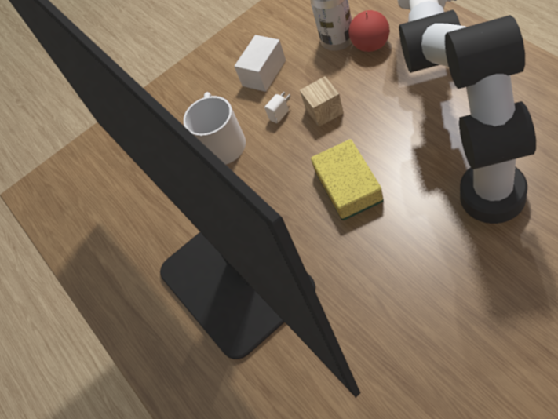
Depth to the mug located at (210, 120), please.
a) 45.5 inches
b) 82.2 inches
a)

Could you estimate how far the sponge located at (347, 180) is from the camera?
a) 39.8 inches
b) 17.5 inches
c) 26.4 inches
a)

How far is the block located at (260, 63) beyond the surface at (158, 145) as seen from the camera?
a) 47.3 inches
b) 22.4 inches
b)

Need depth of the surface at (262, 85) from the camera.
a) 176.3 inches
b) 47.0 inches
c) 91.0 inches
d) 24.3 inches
b)

